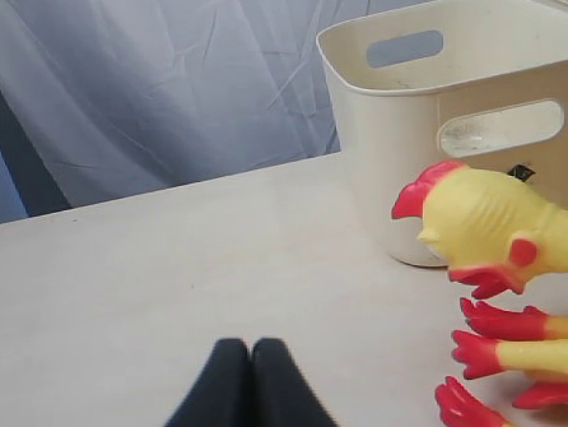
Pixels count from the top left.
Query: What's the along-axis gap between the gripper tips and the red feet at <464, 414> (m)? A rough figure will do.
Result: Around 0.16 m to go.
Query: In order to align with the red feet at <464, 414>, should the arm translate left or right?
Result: The red feet at <464, 414>? right.
